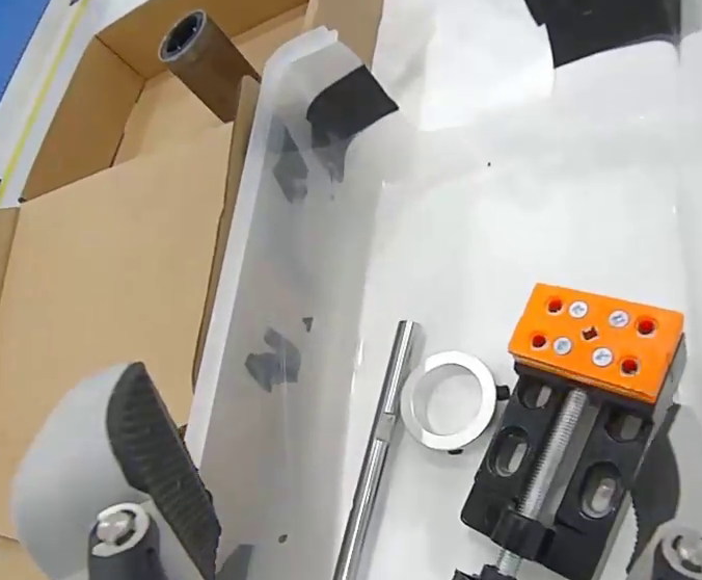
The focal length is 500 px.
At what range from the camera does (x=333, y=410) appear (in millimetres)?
265

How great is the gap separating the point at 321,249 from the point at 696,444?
0.217 metres

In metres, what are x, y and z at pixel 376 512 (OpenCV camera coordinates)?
(0.012, 0.109, 0.233)

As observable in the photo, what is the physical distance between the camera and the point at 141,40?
572mm

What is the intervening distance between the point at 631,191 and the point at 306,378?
189 millimetres

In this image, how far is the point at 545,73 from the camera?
0.310m

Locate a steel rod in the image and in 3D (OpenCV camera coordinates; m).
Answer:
[373, 470], at (0.011, 0.090, 0.240)

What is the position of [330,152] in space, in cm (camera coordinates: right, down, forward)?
(-1.1, -7.7, 30.2)

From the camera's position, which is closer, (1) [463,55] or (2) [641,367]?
(2) [641,367]

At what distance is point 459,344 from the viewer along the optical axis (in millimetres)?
254

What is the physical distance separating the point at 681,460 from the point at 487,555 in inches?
5.35

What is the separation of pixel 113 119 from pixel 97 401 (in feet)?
1.842

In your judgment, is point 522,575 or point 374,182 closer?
point 522,575

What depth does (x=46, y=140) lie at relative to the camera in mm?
520

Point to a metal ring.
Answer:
(444, 398)

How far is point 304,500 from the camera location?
9.29 inches

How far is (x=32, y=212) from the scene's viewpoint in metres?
0.465

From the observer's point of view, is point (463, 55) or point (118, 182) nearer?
point (463, 55)

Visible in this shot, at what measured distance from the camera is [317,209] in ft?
0.938
